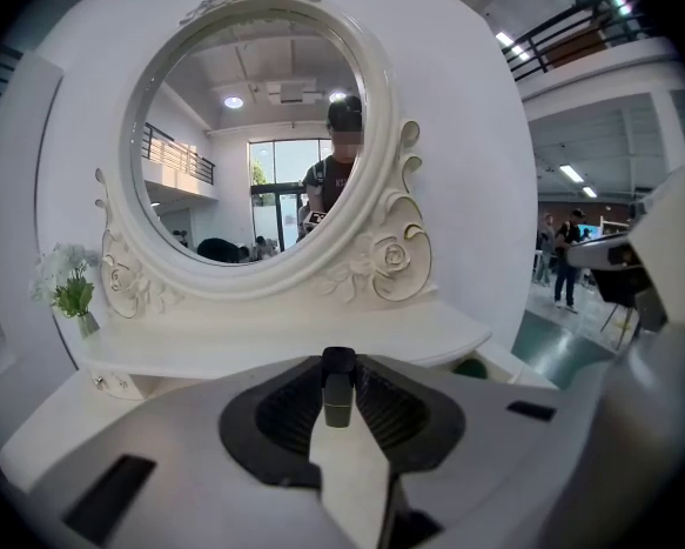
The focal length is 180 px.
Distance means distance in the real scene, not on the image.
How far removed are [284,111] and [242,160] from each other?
1697 millimetres

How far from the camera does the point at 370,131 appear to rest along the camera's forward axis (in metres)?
0.219

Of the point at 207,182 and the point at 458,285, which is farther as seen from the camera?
the point at 207,182

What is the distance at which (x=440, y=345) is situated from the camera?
20.9 centimetres

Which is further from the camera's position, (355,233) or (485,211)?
(485,211)

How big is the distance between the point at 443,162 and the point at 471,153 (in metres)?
0.109

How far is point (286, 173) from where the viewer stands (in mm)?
3913

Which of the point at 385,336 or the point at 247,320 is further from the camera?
the point at 247,320

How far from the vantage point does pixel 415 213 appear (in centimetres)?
27.7

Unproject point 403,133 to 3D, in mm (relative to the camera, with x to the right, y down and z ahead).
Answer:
(101, -225, 229)

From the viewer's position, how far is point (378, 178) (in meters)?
0.239

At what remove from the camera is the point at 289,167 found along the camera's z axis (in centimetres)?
389.1

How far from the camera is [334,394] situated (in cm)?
9.8

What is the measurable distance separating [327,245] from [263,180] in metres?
4.754

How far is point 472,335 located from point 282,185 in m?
4.653

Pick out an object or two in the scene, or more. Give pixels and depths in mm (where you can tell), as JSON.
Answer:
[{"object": "oval mirror", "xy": [253, 142]}, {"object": "small black tube", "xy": [336, 380], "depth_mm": 98}]

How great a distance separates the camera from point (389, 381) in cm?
7.3

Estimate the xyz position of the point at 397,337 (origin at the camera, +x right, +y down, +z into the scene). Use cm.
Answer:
(7.7, 8.9, 23.5)
